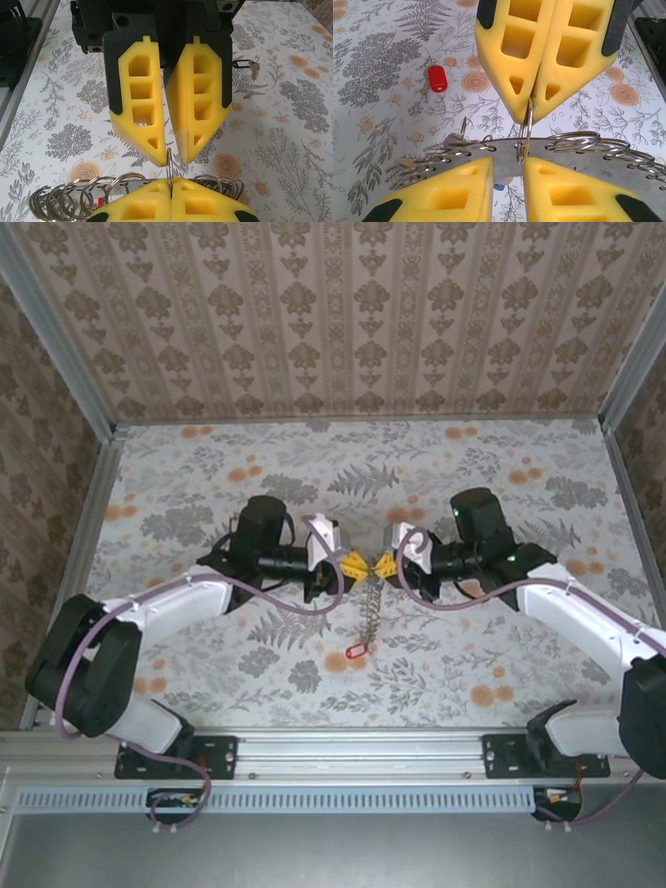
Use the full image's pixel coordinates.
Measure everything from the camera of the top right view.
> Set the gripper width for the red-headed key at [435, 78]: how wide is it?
Approx. 0.02 metres
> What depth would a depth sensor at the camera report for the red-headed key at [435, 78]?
Approx. 0.35 metres
